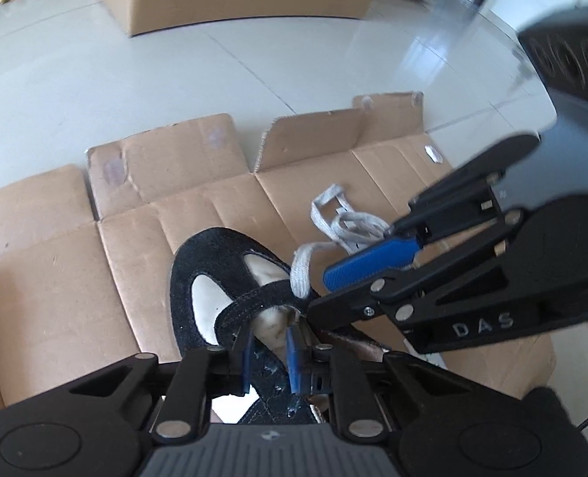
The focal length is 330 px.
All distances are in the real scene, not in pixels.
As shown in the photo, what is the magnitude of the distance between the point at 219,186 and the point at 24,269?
0.19m

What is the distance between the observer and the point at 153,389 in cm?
8.0

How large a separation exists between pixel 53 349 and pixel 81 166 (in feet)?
0.58

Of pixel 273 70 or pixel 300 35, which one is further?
pixel 300 35

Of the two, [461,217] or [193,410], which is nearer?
[193,410]

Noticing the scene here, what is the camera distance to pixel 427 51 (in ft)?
2.29

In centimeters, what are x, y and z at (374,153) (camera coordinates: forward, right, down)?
(38.1, 9.8, -10.2)

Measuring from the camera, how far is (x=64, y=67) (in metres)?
0.33

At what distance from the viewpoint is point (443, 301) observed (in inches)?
3.90

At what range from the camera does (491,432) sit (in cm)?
4.9

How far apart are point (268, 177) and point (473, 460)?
0.966 feet

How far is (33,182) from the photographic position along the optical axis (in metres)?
0.22

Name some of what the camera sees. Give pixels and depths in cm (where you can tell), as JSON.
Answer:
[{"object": "grey-white lace", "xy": [301, 273]}, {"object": "black suede shoe", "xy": [190, 268], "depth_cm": 20.0}]

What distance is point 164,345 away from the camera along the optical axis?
0.694 feet

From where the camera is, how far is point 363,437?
0.05 metres

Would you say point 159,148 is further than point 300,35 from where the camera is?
No

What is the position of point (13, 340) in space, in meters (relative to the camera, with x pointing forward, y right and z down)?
(0.170, -0.209, 0.075)

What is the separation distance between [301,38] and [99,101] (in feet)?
1.20
